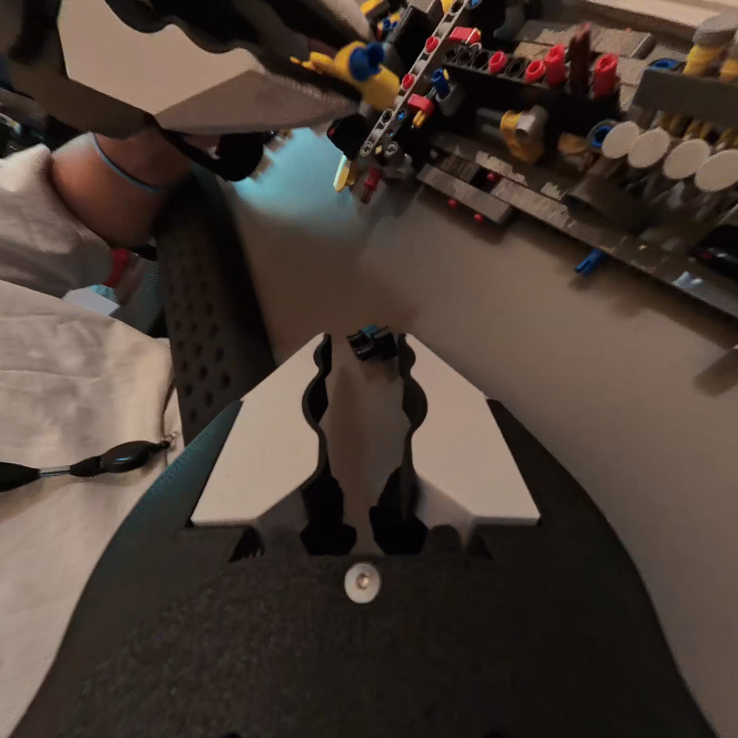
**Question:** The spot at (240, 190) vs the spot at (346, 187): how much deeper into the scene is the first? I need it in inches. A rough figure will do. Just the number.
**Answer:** 3

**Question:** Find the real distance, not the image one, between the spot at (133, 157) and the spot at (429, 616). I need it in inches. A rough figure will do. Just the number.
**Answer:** 13

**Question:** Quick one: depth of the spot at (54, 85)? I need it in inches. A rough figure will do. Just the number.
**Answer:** 4

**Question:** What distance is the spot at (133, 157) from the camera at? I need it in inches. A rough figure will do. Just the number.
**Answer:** 10

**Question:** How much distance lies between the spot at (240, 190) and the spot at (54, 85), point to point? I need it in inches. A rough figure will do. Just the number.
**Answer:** 7

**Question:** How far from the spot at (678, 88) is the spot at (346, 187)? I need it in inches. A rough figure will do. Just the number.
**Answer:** 6

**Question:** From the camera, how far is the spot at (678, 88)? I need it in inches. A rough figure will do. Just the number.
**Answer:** 3

